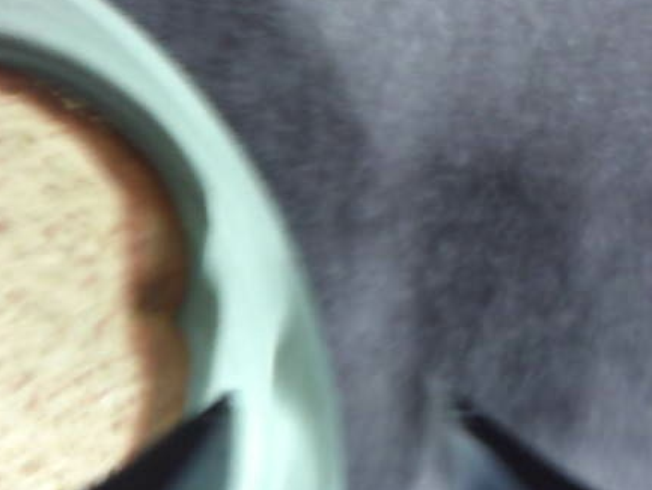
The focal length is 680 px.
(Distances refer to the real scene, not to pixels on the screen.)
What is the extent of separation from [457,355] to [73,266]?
0.08m

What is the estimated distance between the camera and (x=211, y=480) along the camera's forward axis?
0.363 feet

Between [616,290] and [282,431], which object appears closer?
[616,290]

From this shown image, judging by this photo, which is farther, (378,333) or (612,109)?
(378,333)

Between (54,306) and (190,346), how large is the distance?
2.9cm

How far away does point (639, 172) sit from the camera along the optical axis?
117 mm

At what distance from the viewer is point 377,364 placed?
139mm

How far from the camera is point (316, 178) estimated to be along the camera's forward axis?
0.456 feet

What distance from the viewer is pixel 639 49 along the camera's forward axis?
11.5 centimetres

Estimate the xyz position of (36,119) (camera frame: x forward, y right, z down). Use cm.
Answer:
(13.7, -5.7, -2.5)

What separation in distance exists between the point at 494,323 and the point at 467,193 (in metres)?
0.03

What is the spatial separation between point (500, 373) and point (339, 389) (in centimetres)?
3.4

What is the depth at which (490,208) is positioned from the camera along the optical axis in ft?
0.42

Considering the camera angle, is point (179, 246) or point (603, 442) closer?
point (603, 442)

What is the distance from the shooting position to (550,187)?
12.3 cm

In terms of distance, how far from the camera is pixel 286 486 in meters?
0.14

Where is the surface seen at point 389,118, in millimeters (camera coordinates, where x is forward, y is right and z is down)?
(132, 12, -24)

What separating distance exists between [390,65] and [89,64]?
5.9 cm

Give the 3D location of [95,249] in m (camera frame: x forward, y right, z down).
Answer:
(0.137, -0.046, 0.001)

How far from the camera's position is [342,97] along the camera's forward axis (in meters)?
0.14
